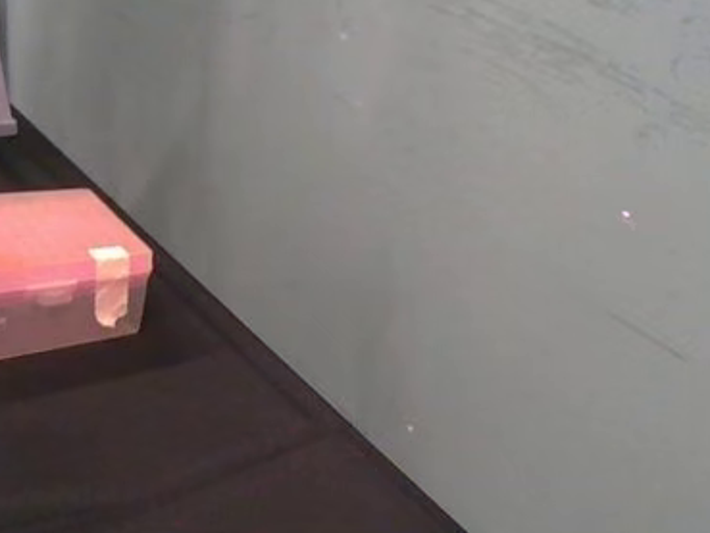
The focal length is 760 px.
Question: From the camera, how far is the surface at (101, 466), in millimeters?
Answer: ~349 mm

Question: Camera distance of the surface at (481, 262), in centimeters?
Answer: ~77.7 cm

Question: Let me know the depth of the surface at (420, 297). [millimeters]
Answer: ~844 mm

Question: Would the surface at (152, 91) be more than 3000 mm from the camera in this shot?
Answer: no

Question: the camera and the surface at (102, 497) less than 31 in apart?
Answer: yes

